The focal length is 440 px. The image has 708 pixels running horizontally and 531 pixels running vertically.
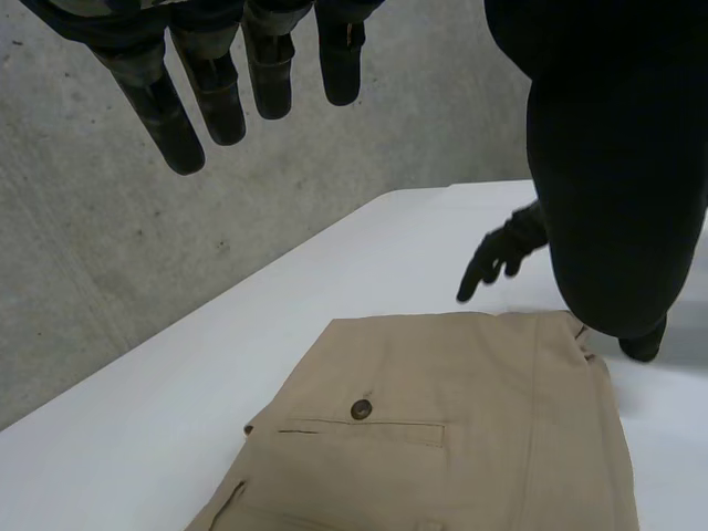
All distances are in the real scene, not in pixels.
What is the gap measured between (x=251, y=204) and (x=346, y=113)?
12.18 inches

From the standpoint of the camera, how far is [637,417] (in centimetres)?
29.3

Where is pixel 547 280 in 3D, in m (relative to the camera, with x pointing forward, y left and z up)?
(0.478, -0.212, -0.012)

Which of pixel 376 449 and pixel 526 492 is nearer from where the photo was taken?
pixel 526 492

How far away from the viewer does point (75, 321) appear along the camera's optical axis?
607 mm

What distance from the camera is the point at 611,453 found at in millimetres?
260

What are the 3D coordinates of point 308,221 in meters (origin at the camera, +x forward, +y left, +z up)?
(0.882, 0.095, 0.096)

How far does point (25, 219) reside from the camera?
55.8 centimetres

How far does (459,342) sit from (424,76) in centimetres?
90.5

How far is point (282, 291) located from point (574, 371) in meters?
0.449

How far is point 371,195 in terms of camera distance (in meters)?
1.003

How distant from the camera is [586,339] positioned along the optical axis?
367 millimetres

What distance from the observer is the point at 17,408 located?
1.865ft

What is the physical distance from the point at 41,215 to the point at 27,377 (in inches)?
8.56

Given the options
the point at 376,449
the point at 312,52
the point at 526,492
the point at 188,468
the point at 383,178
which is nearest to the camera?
the point at 526,492

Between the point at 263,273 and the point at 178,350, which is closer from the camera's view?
the point at 178,350

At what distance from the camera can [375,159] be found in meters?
1.006

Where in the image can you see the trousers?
(465,433)
